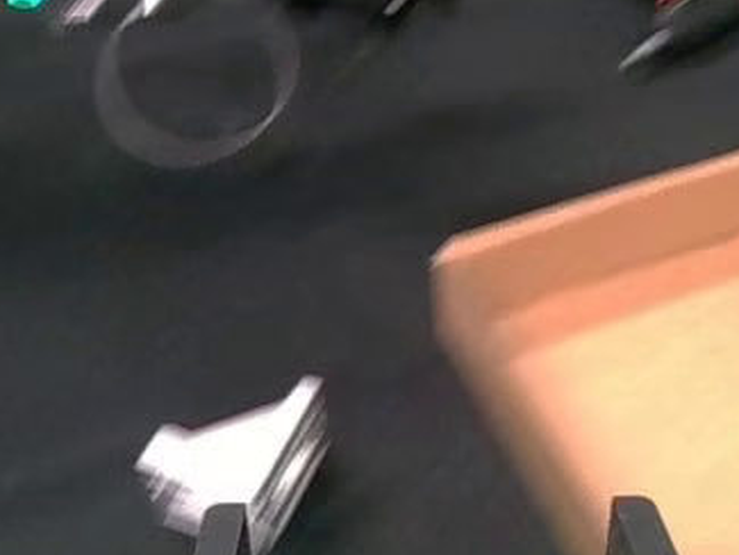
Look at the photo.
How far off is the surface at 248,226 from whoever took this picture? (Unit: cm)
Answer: 39.8 centimetres
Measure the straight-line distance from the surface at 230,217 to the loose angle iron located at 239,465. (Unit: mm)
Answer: 160 millimetres
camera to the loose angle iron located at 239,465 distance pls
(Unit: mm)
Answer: 268 millimetres
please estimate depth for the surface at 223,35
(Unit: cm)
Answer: 51.5 centimetres
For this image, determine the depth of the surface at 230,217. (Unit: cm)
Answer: 40.3 centimetres
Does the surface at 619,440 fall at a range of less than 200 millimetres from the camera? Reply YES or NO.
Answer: NO
